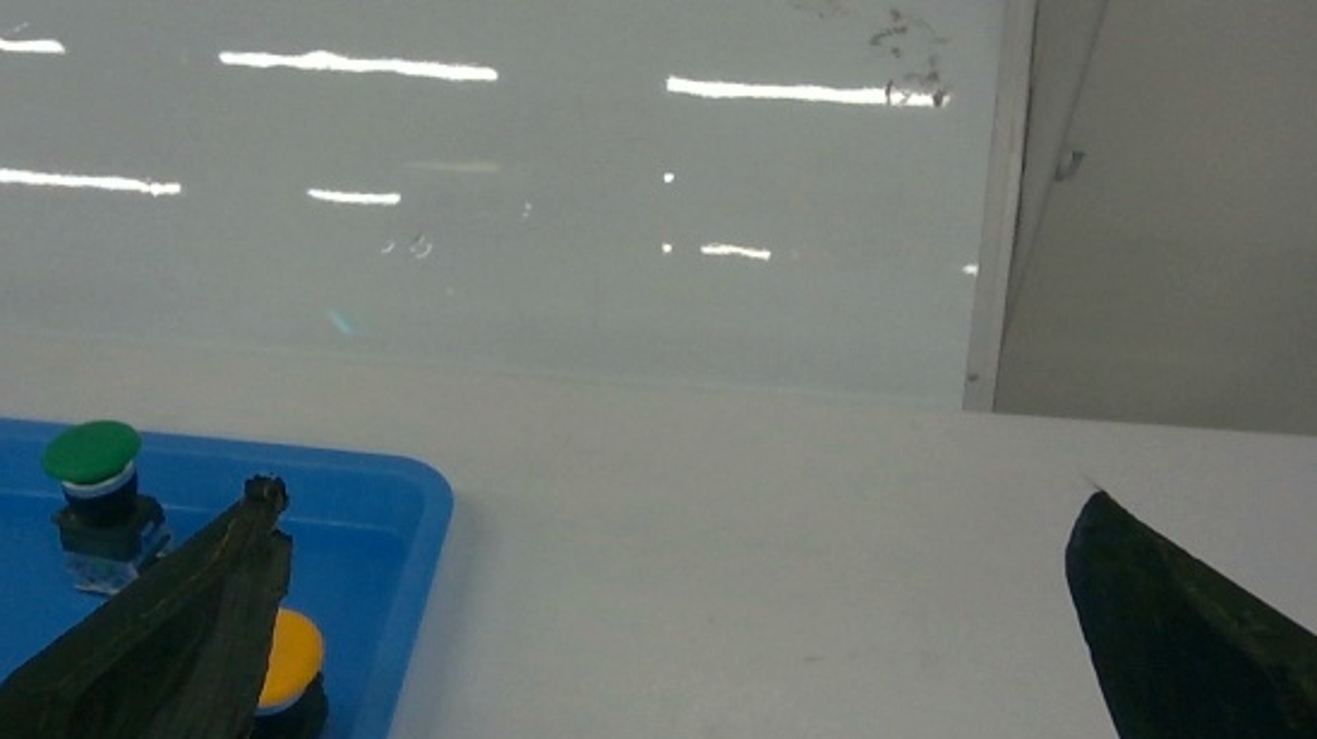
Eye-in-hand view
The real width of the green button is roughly 4 cm.
